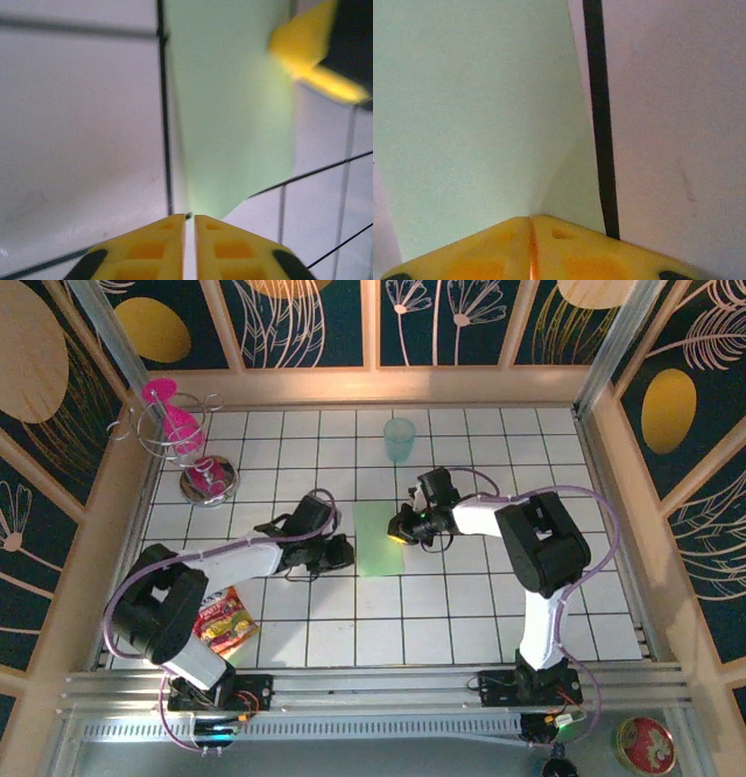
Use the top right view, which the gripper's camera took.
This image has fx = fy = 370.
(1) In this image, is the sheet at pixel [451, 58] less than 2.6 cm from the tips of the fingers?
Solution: nope
